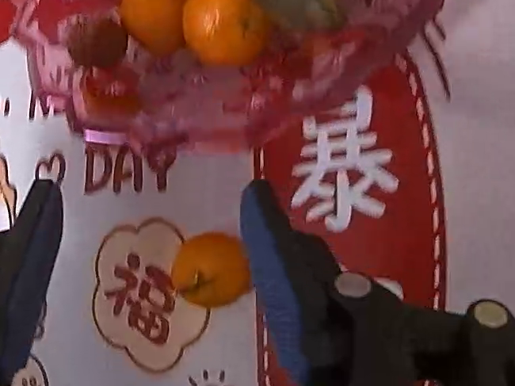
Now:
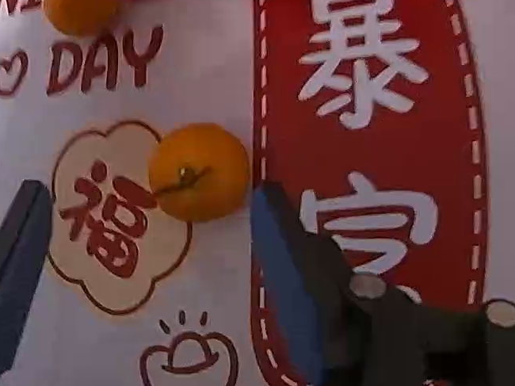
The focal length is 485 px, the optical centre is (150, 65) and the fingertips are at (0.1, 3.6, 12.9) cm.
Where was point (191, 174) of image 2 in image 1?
[205, 278]
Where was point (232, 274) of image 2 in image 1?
[242, 345]
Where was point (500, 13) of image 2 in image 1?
[465, 123]
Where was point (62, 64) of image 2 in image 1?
[95, 166]
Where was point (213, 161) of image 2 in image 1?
[223, 265]
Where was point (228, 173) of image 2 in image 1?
[235, 273]
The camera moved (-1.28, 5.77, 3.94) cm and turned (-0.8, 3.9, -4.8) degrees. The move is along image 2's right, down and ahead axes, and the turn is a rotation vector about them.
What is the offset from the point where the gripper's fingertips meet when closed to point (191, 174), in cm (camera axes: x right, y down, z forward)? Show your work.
Match in image 1: (205, 278)
Lens distortion: too large to triangulate
Depth ≈ 17.2 cm
Right of the camera = (x - centre x) · depth / focal length = (191 - 150) · 17.2 / 485 = 1.5 cm
Down from the camera = (y - centre y) · depth / focal length = (174 - 65) · 17.2 / 485 = 3.9 cm
From the fingertips = (right, down, depth) - fingertips = (1.5, 3.9, 17.2) - (0.1, 3.6, 12.9) = (1.4, 0.3, 4.3) cm
Between the fingers? no
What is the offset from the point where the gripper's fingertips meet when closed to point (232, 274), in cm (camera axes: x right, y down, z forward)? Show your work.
Match in image 1: (242, 345)
Lens distortion: too large to triangulate
Depth ≈ 18.3 cm
Right of the camera ≈ 3.3 cm
Down from the camera ≈ 8.5 cm
From the fingertips = (right, down, depth) - fingertips = (3.3, 8.5, 18.3) - (0.1, 3.6, 12.9) = (3.2, 4.9, 5.4) cm
Between the fingers? no
